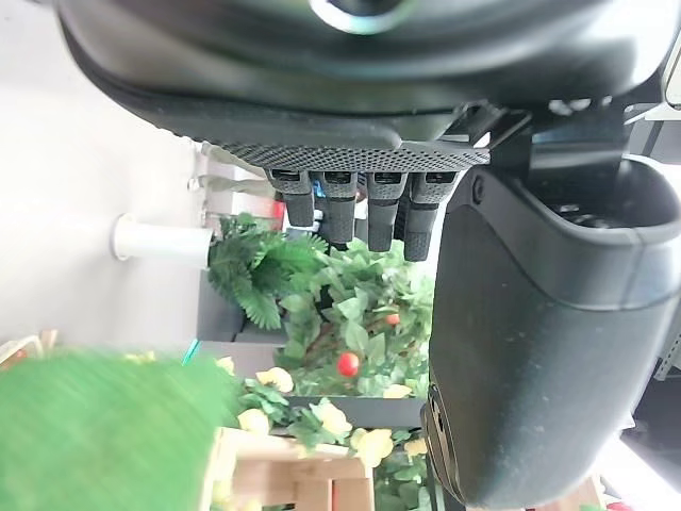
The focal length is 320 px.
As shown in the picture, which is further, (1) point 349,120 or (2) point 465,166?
(2) point 465,166

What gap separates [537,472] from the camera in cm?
7.5

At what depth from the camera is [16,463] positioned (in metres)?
0.09

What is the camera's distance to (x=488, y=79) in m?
0.05

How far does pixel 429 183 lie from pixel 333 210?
0.166 ft

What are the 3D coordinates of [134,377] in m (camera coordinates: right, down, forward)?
(-0.077, 0.038, 0.112)

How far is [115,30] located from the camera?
47 mm

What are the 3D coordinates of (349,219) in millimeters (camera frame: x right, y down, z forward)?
(-4, -25, 171)

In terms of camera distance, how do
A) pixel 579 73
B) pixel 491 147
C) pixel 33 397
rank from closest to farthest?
pixel 579 73
pixel 491 147
pixel 33 397

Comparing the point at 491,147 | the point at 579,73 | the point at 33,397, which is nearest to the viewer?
the point at 579,73

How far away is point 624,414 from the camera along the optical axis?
0.07m

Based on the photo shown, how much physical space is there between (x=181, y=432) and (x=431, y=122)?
12.5 cm

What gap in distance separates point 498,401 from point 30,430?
0.13m

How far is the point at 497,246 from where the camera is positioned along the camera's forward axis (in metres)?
0.06

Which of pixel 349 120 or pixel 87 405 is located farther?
pixel 87 405

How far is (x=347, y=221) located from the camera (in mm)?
171

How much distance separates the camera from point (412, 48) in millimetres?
44

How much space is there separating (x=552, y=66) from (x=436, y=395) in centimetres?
9.3

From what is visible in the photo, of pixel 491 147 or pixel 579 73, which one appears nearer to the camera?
pixel 579 73

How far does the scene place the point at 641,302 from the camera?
0.167 ft

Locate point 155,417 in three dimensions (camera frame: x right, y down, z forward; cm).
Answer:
(-6.8, 5.1, 10.9)

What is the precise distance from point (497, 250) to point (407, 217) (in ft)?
0.36
